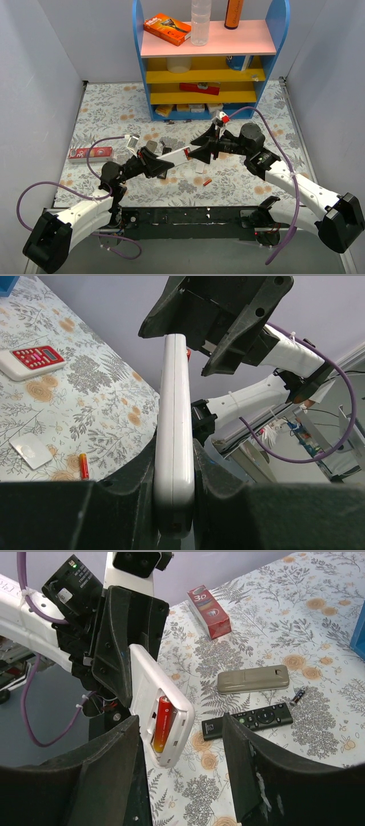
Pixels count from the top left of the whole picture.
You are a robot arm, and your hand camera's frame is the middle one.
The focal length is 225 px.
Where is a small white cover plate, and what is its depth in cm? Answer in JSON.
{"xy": [31, 450], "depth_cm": 29.7}
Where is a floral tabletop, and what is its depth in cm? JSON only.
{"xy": [105, 442], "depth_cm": 42.4}
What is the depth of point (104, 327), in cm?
72.5
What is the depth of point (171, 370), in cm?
13.2
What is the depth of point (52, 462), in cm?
31.5
